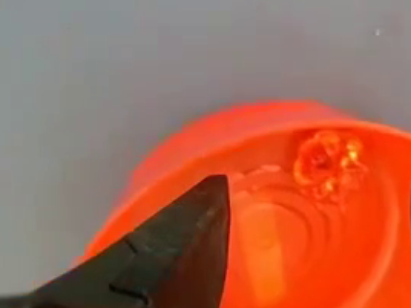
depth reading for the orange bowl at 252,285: 6.5 inches.
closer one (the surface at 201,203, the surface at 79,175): The surface at 201,203.
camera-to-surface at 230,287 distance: 6.5 inches.
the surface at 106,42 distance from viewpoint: 5.3 inches.
